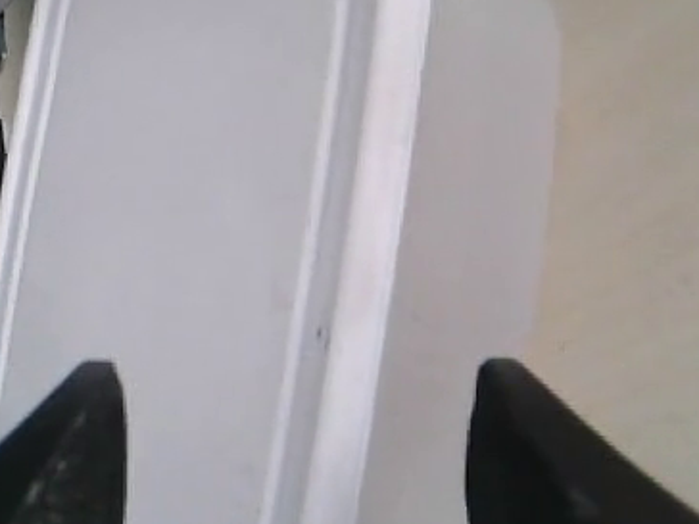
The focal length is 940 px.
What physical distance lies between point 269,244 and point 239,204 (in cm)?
1.4

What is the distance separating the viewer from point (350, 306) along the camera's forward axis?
0.528 feet

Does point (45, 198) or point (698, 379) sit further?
point (45, 198)

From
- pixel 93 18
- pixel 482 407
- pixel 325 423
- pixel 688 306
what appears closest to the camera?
pixel 482 407

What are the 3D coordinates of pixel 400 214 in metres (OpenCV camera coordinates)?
(0.009, -0.008, 0.165)

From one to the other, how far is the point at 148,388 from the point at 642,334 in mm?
102

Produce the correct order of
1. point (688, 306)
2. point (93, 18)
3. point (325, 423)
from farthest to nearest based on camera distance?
1. point (93, 18)
2. point (688, 306)
3. point (325, 423)

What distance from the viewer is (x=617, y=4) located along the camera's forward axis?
20.1 centimetres

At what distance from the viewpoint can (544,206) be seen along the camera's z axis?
211 mm

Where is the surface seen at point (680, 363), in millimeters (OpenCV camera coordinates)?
(63, 19, 189)

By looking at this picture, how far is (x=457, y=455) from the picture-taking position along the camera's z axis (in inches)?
7.85

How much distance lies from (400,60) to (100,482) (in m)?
0.092

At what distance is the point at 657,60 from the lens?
0.638 feet

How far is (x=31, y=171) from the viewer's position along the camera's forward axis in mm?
248

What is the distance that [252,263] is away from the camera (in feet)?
0.601

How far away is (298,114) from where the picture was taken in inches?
7.03

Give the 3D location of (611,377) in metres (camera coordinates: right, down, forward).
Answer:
(0.053, 0.023, 0.199)

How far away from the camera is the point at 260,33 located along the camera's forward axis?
0.189 metres

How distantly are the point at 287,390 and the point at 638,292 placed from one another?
7.5cm

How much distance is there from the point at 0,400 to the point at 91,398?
0.160 metres

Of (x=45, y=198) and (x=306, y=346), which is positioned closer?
(x=306, y=346)

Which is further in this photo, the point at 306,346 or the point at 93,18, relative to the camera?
the point at 93,18

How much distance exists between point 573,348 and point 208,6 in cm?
10.7
